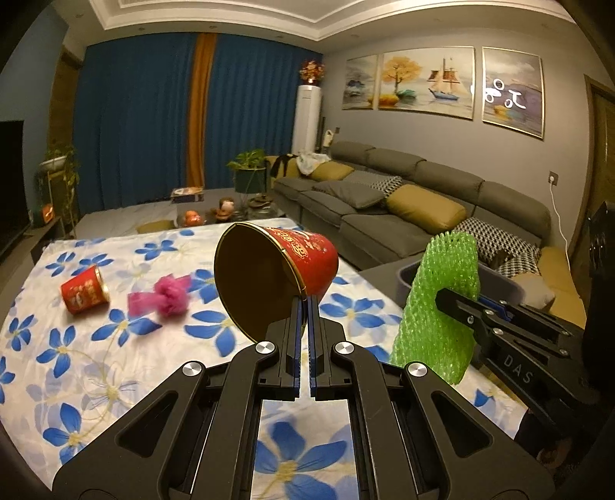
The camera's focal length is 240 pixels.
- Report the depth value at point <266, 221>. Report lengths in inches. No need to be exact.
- 27 inches.
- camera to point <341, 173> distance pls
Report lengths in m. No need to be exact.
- 2.42 meters.
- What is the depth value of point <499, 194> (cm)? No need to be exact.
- 129 centimeters.
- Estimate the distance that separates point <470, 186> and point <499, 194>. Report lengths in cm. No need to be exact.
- 26 centimeters.
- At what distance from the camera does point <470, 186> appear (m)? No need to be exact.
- 1.49 meters.
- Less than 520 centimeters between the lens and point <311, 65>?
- Yes.
